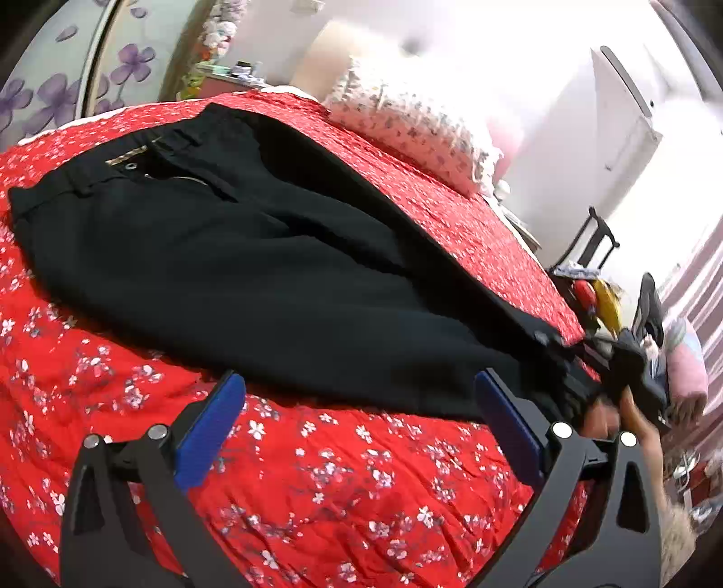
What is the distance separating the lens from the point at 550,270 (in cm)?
162.5

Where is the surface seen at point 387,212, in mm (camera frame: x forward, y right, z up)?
(322, 31, 101)

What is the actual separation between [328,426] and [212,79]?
6.100ft

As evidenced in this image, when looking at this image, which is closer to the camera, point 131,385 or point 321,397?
point 131,385

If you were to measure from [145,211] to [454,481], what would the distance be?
0.31 meters

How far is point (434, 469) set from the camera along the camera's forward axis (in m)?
0.15

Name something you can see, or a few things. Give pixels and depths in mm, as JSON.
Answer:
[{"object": "red flowered bed", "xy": [343, 475], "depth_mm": 118}, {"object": "flowered pillow", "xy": [406, 122], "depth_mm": 939}]

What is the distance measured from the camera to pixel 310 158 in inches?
13.31

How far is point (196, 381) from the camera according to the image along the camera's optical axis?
0.12 metres

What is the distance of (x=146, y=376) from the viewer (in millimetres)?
101

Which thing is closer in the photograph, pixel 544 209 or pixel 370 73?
pixel 370 73

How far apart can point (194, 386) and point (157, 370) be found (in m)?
0.02

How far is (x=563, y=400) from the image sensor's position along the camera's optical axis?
9.78 inches

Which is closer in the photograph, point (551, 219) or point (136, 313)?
point (136, 313)

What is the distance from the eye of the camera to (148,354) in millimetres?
111

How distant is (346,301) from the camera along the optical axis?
234 millimetres

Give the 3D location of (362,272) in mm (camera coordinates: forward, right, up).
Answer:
(285, 1, 25)

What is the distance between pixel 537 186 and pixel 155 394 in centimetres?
241.1
